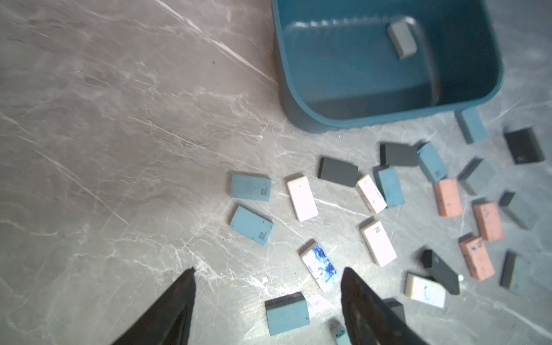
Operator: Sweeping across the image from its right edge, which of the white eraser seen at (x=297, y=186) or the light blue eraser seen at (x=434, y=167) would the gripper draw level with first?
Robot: the light blue eraser
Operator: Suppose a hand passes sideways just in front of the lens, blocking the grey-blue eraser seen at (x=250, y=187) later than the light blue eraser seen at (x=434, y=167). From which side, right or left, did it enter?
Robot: right
